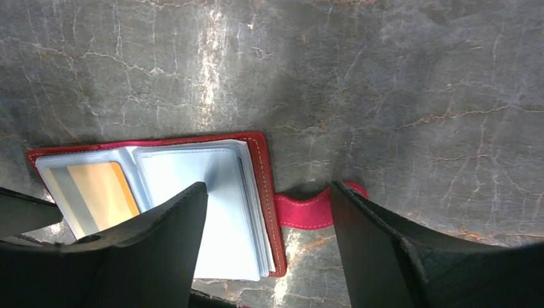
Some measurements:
Excluding the object nearer the right edge of the view, which one remains, the orange-gold credit card @ column 89, row 188 or the small red wallet @ column 255, row 140? Format: JSON Answer: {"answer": "the orange-gold credit card"}
Moving the orange-gold credit card @ column 89, row 188 away from the photo's centre by pulling: which side is the puller on, left or right? Format: JSON Answer: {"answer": "left"}
Treating the picture as a map oriented with south at the top, which is further south: the orange-gold credit card @ column 89, row 188 or the small red wallet @ column 255, row 140? Format: JSON Answer: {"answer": "the small red wallet"}
